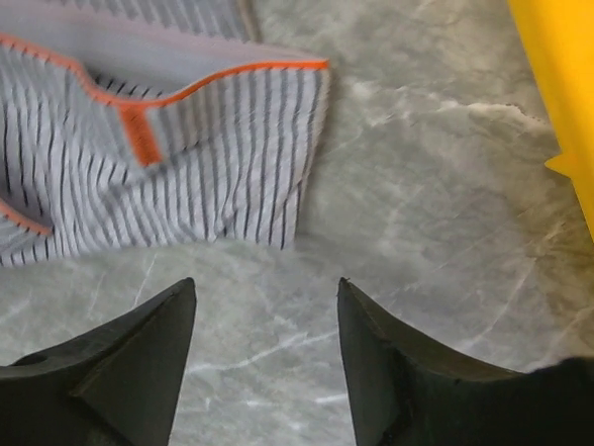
(1) Is the gripper going to be short of the black-and-cream cloth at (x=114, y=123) even after moving 9 cm in the direction it points? True or false?
Solution: false
(2) Check: the black-and-cream cloth lies to the left of the end effector? True or false?
Solution: true
